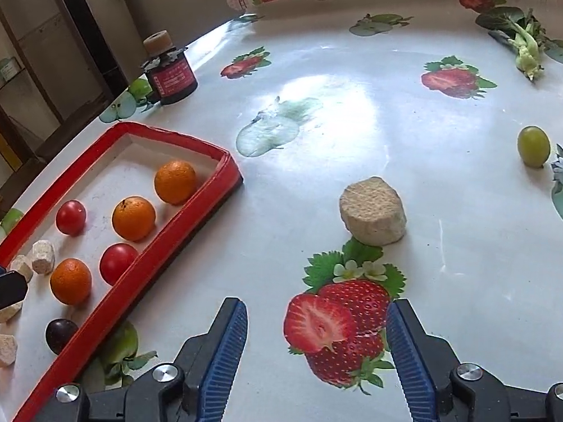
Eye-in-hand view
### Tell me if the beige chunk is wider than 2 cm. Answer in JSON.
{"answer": true}

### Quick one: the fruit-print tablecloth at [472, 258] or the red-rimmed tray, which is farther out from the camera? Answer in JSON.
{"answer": "red-rimmed tray"}

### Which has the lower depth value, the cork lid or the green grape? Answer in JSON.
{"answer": "green grape"}

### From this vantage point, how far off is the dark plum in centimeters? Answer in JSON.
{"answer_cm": 18.0}

